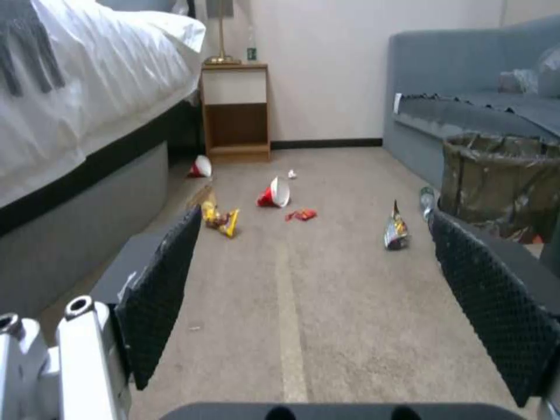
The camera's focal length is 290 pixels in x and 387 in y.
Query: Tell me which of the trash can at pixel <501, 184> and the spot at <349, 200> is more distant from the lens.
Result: spot at <349, 200>
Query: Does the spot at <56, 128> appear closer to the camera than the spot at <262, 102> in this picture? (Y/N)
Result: Y
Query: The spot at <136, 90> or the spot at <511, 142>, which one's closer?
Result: spot at <511, 142>
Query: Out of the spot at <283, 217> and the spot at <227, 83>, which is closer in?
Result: spot at <283, 217>
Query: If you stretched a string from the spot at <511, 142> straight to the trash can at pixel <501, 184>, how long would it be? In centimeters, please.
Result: 22.9
